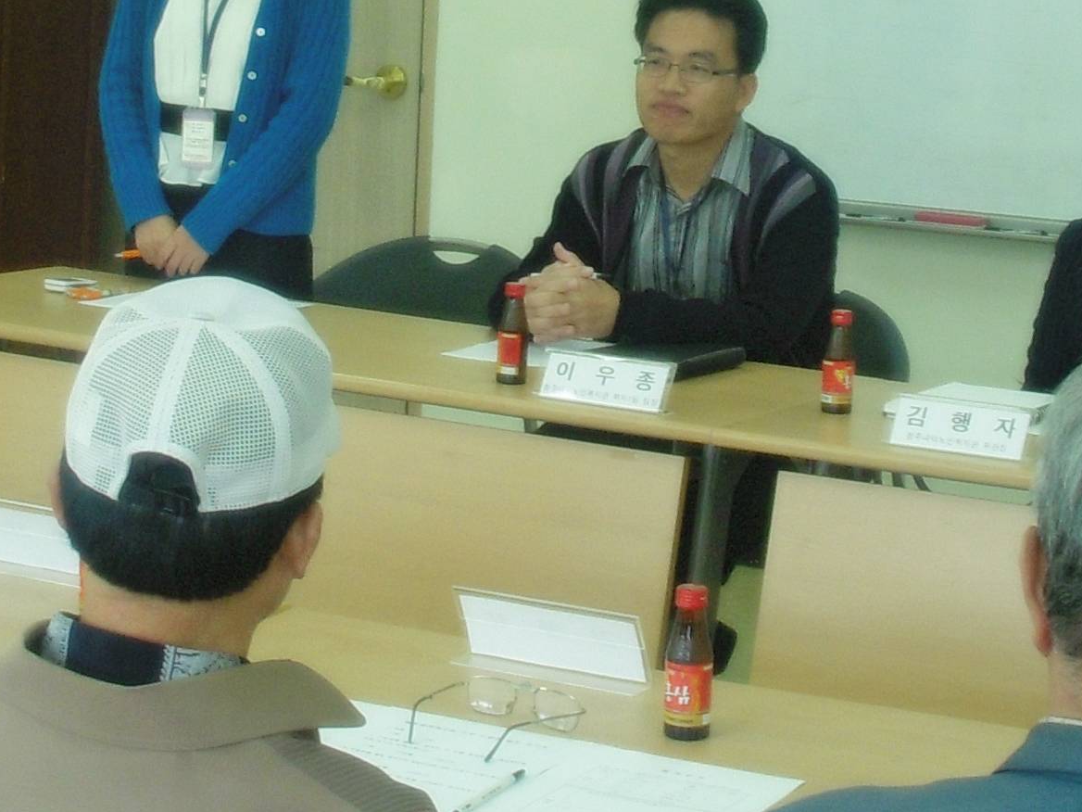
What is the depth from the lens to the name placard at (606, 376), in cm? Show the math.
Opposite edges: (542, 369), (671, 388)
Physical size parallel to the image plane ≈ 18.2 cm
Size in the image = √((671 − 542)² + (388 − 369)²) = 130 px
Focal length ≈ 3530 px
Distance = focal length × physical size / size in the image = 3530 × 18.2 / 130 = 494.2 cm
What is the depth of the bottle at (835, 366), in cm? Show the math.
Opposite edges: (837, 307), (837, 414)
Physical size parallel to the image plane ≈ 14.7 cm
Size in the image = 414 − 307 = 107 px
Distance = focal length × physical size / size in the image = 3530 × 14.7 / 107 = 485.0 cm
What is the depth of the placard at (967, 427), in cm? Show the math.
Opposite edges: (887, 416), (1029, 434)
Physical size parallel to the image plane ≈ 18.7 cm
Size in the image = √((1029 − 887)² + (434 − 416)²) = 143 px
Distance = focal length × physical size / size in the image = 3530 × 18.7 / 143 = 461.6 cm
